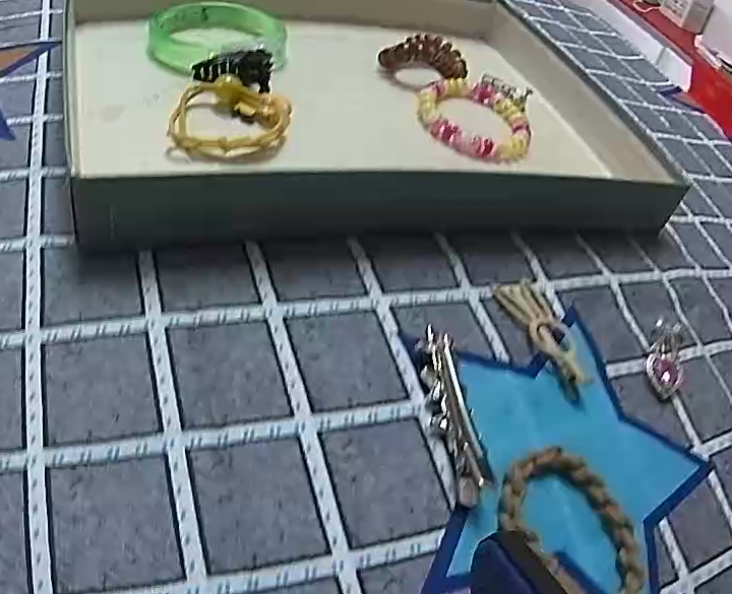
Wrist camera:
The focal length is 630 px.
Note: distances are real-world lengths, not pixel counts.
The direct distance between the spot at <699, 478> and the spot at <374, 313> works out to 14.5 cm.
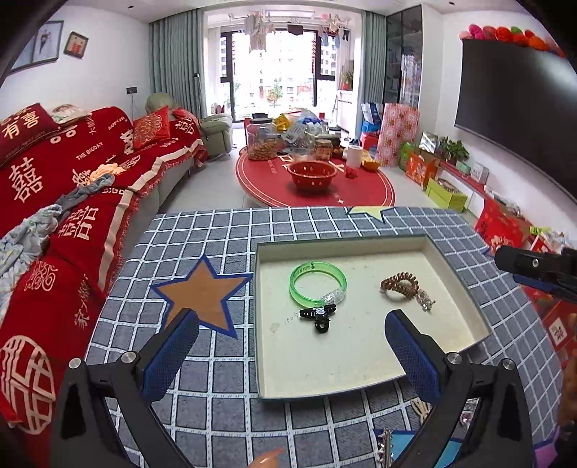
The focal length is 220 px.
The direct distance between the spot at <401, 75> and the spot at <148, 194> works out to 311.9 cm.
